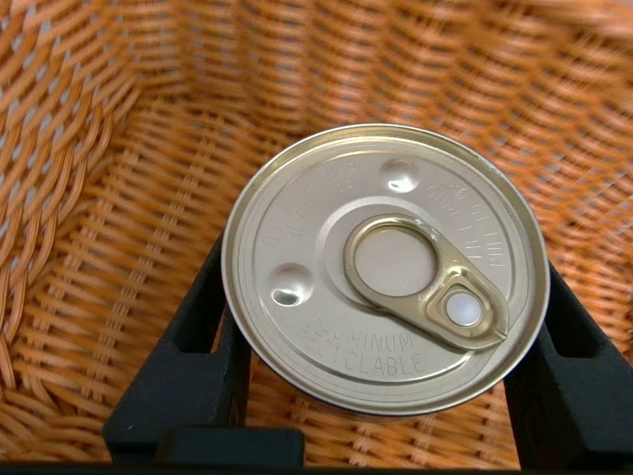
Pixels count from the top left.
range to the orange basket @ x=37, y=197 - 5.7 in
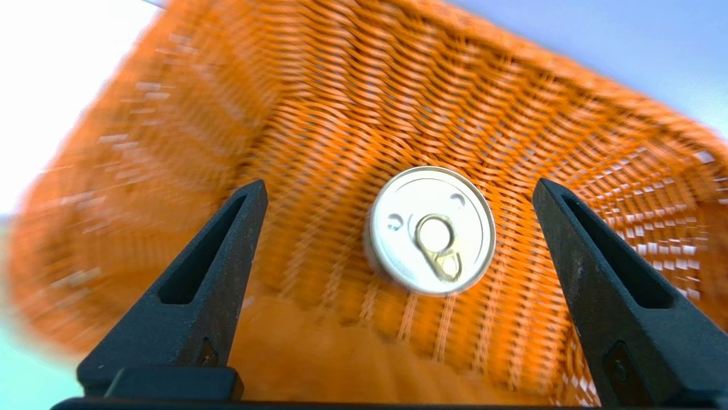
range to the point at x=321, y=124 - 9.3 in
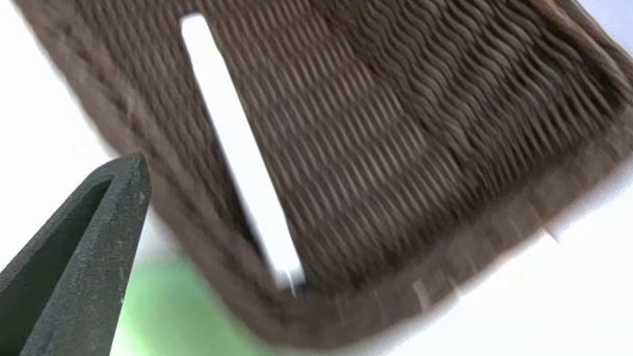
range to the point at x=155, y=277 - 11.6 in
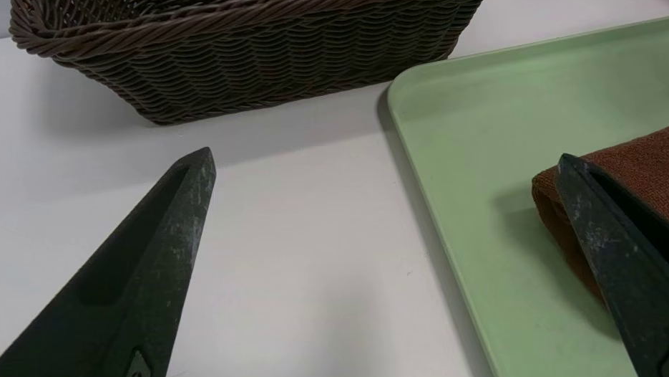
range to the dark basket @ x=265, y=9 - 9.5 in
